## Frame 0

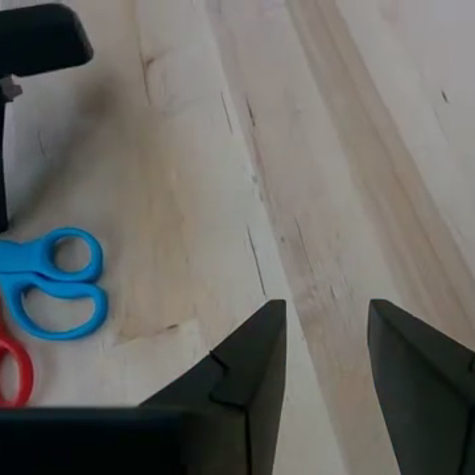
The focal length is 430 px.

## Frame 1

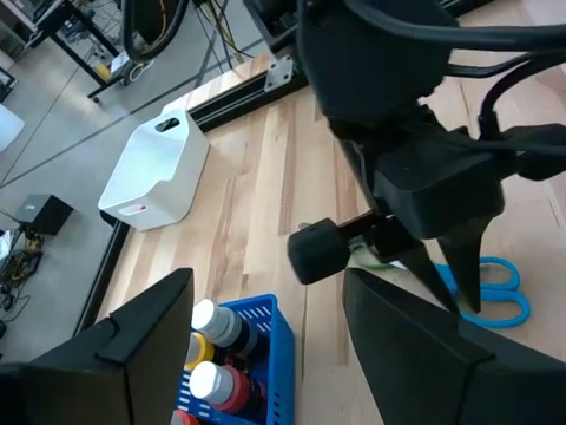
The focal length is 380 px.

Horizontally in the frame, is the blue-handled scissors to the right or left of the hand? right
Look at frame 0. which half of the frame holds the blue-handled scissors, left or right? left
